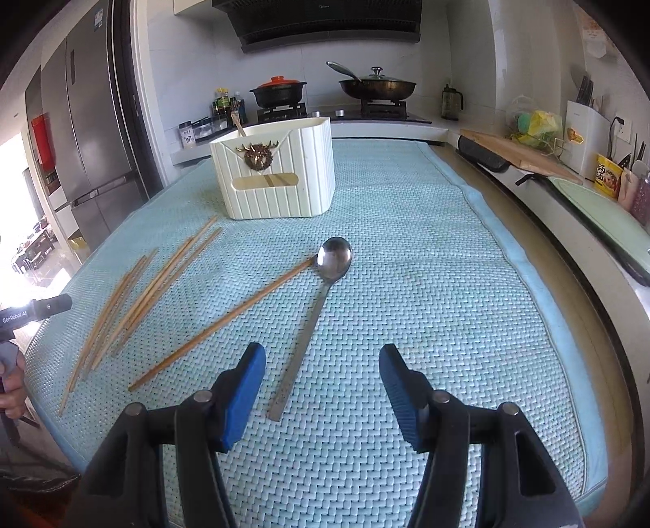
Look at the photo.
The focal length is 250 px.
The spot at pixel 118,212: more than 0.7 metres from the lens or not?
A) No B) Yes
B
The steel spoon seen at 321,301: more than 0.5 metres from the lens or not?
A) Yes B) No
B
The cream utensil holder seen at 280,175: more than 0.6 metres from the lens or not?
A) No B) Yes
A
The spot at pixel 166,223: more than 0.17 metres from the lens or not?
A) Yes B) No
A
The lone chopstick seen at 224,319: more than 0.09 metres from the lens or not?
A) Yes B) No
A
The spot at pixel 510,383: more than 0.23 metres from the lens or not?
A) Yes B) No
B
